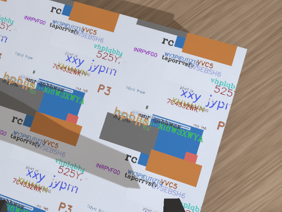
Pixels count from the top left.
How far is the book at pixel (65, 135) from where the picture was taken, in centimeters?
About 17.4 centimeters

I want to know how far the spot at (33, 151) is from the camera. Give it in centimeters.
About 17.3 centimeters

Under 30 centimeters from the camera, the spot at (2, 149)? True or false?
True

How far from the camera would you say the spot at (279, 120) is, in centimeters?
About 20.3 centimeters

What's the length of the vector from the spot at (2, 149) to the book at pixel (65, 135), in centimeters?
About 3.5 centimeters

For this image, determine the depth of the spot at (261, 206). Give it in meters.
About 0.198 meters

